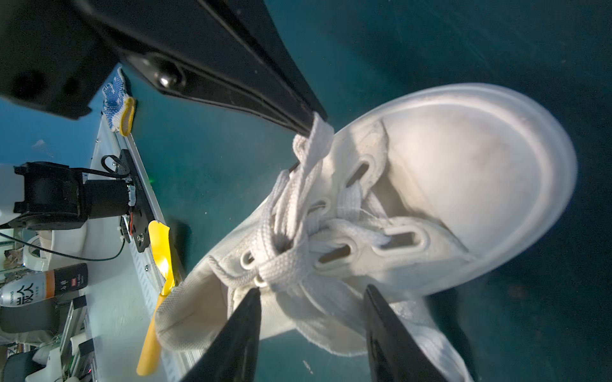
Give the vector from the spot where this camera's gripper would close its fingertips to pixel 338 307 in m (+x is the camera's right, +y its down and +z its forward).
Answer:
(0.015, 0.006, 0.002)

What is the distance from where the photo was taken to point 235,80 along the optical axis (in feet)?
0.251

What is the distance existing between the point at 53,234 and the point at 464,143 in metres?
0.863

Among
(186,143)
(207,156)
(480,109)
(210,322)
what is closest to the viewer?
(480,109)

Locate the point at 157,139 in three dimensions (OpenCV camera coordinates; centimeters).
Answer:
(-25.3, -5.5, 35.9)

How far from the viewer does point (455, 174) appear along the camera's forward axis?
0.084 metres

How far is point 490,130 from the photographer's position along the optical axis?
0.080 m

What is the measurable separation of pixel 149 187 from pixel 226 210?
21.7 cm

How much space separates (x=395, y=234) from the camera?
9.5cm

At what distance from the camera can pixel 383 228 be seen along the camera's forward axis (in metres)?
0.096

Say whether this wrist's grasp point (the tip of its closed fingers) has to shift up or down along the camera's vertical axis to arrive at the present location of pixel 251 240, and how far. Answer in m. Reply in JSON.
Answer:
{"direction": "up", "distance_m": 0.020}

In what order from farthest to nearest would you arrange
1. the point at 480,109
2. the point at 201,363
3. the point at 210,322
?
1. the point at 210,322
2. the point at 480,109
3. the point at 201,363

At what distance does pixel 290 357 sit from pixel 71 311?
795 millimetres

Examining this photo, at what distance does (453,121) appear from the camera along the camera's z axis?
8.7 cm

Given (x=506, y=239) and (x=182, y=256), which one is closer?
(x=506, y=239)

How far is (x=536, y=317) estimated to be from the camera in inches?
4.22

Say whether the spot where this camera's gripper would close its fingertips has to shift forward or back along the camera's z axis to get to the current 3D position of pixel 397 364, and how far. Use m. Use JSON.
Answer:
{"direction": "back", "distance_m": 0.037}

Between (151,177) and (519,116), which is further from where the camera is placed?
(151,177)

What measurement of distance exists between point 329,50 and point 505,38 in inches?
4.34

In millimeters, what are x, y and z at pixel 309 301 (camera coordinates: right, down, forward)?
(1, 54, 98)

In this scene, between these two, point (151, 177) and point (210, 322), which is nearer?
point (210, 322)

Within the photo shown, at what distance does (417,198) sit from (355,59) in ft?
0.376

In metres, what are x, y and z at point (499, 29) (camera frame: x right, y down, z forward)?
(0.103, -0.074, 0.116)

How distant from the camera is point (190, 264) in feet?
0.965

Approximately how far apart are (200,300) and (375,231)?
13.7 centimetres

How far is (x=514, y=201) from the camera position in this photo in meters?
0.077

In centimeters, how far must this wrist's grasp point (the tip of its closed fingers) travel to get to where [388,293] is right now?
4.1
